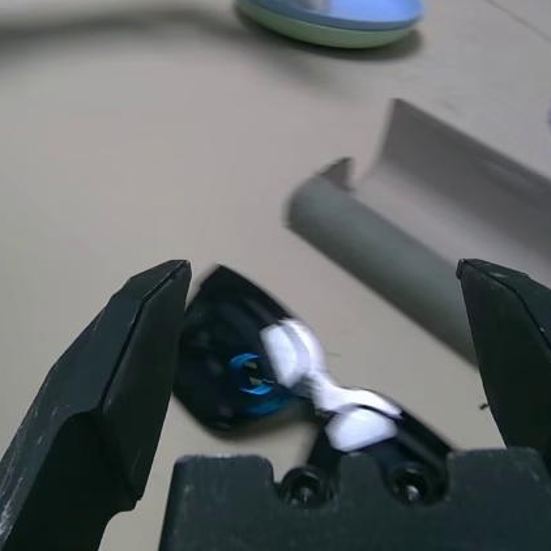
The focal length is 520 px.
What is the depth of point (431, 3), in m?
0.613
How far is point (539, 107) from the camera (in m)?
0.443
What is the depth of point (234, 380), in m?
0.191
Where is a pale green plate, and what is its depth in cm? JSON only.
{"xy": [328, 35], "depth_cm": 43.8}
